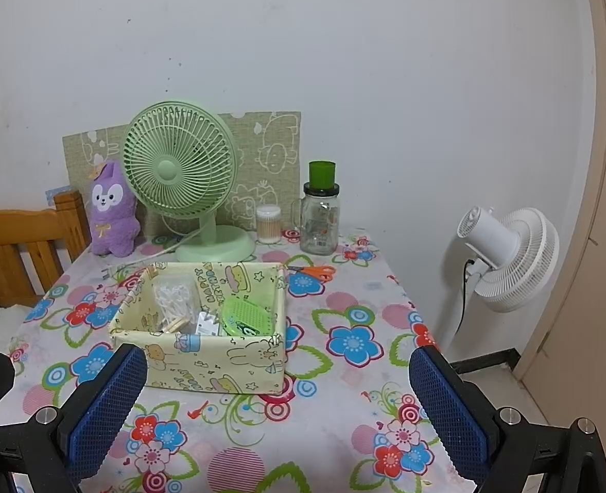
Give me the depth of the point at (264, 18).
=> 55.8 cm
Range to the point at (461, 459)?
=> 6.6 cm
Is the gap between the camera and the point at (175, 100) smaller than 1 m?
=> yes
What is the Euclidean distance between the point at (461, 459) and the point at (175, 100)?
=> 52.9 cm
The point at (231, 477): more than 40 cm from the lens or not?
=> no
